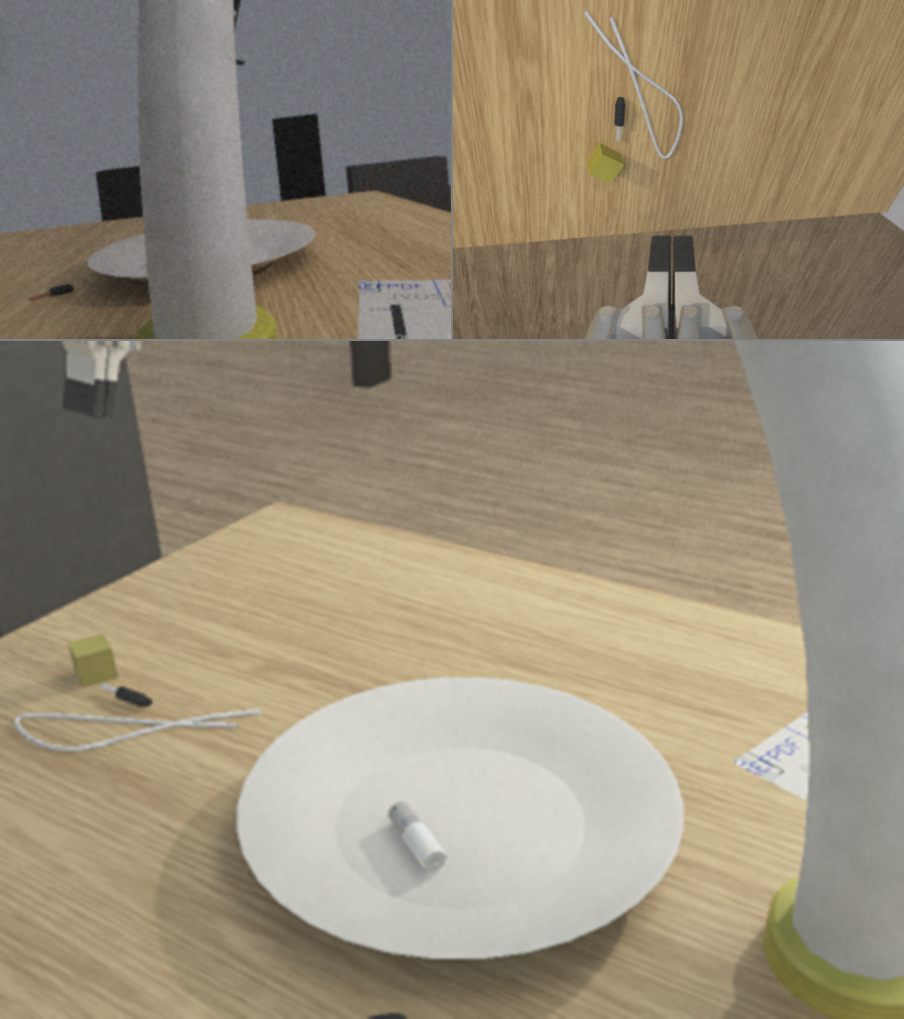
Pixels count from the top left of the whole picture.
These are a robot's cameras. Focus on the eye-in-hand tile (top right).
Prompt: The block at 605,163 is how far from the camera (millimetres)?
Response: Roughly 318 millimetres from the viewpoint.

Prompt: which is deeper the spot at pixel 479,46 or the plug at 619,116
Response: The plug at 619,116 is deeper.

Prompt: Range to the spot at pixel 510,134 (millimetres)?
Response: Close to 300 millimetres.

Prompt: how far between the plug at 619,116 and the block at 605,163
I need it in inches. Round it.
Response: About 2 inches apart.

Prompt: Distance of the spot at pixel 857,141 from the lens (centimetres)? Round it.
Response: I'd say 46 centimetres.

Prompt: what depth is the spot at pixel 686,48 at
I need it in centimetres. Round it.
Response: Around 31 centimetres.

